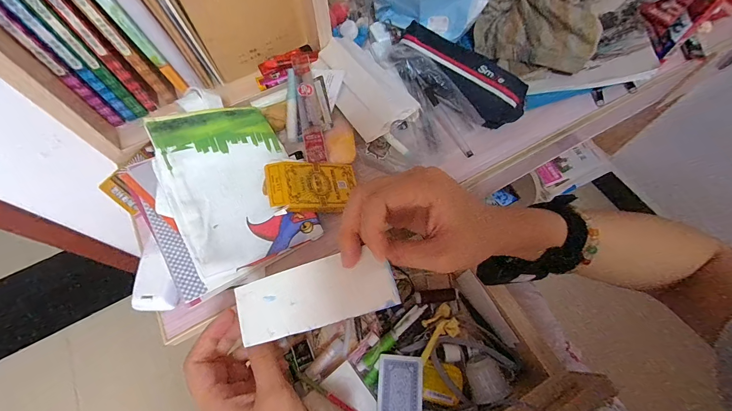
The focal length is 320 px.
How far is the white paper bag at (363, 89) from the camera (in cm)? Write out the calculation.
Edges: (333, 36), (399, 120)
Actual size ≈ 13.9 cm
Apparent size = √((399 - 333)² + (120 - 36)²) = 107 px
Depth = focal length × actual size / apparent size = 320 × 13.9 / 107 = 41.6 cm
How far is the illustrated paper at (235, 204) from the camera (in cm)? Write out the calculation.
Edges: (192, 112), (260, 260)
Actual size ≈ 18.1 cm
Apparent size = √((260 - 192)² + (260 - 112)²) = 163 px
Depth = focal length × actual size / apparent size = 320 × 18.1 / 163 = 35.5 cm
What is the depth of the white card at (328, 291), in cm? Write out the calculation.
Edges: (237, 316), (391, 271)
Actual size ≈ 12.2 cm
Apparent size = √((391 - 237)² + (316 - 271)²) = 160 px
Depth = focal length × actual size / apparent size = 320 × 12.2 / 160 = 24.4 cm
